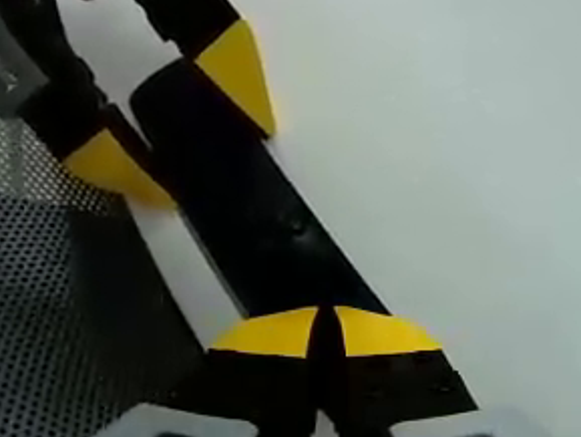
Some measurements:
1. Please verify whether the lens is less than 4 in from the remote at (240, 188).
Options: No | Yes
No
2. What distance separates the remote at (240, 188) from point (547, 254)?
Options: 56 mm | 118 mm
118 mm
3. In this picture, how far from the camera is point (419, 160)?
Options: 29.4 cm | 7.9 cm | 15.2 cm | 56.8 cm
15.2 cm
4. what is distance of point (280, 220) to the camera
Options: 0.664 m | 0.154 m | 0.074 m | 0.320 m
0.154 m
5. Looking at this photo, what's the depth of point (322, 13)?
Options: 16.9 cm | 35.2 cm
16.9 cm
